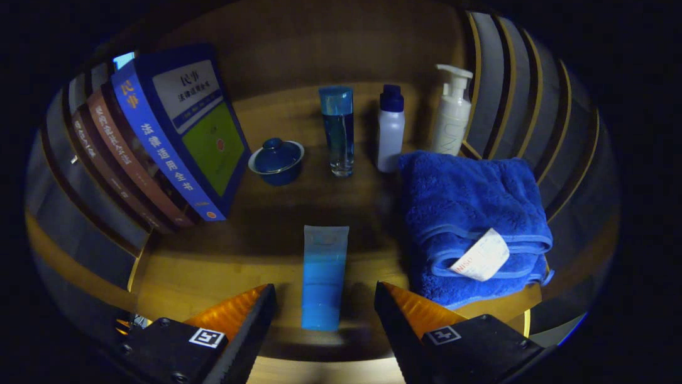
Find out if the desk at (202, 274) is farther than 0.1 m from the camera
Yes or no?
yes
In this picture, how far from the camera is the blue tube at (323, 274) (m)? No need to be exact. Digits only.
0.17
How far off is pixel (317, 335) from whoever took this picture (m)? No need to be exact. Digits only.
0.13
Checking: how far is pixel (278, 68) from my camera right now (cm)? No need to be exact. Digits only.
23
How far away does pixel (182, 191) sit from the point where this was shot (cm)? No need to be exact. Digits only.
19
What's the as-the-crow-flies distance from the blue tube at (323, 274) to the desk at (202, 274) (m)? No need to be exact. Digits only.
0.14
